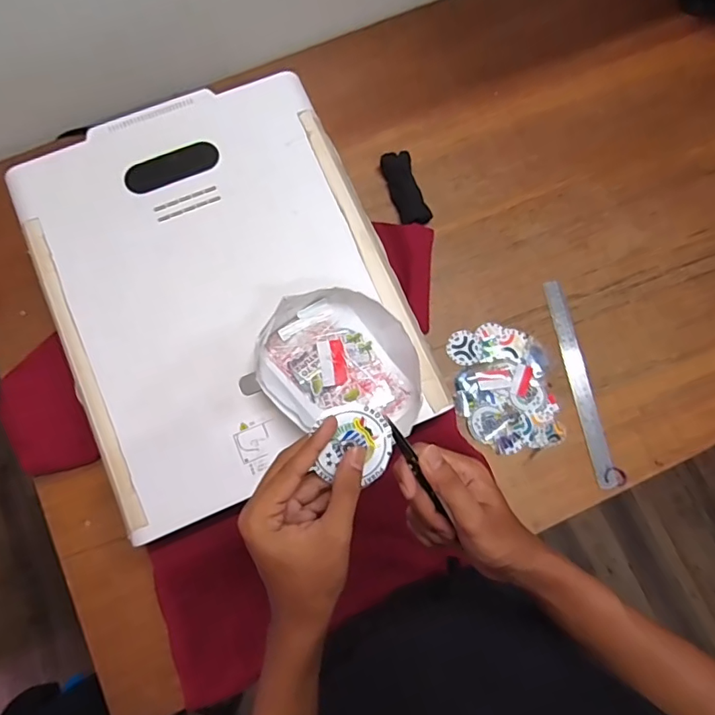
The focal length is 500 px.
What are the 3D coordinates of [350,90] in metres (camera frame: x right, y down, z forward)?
(-0.013, -0.460, 0.900)

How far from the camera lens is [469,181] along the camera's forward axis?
2.825 ft

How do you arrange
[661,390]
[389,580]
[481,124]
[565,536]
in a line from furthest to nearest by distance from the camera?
[565,536] > [481,124] > [661,390] > [389,580]

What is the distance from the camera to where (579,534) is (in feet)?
4.857

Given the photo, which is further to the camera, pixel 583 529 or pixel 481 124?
pixel 583 529

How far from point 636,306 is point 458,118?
1.422 feet

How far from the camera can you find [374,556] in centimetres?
70.0

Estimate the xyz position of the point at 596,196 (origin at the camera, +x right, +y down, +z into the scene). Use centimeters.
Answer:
(39.2, -26.2, 85.6)

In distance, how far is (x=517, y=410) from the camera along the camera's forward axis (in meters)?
0.759

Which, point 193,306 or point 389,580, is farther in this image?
point 389,580

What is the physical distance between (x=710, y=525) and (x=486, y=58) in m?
1.436

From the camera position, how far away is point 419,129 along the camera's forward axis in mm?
872

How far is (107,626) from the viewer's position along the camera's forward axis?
0.650 metres

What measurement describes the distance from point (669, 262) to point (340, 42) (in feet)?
2.200

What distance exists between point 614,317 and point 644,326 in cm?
5.0

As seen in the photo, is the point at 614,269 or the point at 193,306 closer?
the point at 193,306

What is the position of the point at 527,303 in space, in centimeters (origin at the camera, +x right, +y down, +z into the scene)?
(26.8, -8.4, 80.9)

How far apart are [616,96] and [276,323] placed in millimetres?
767

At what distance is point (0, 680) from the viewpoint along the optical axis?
130.3cm

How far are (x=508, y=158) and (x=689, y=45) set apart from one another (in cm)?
37.7

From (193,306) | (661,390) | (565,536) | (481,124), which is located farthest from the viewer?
(565,536)

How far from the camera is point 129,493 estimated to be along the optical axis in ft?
1.807

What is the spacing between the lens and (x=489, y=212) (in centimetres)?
84.9
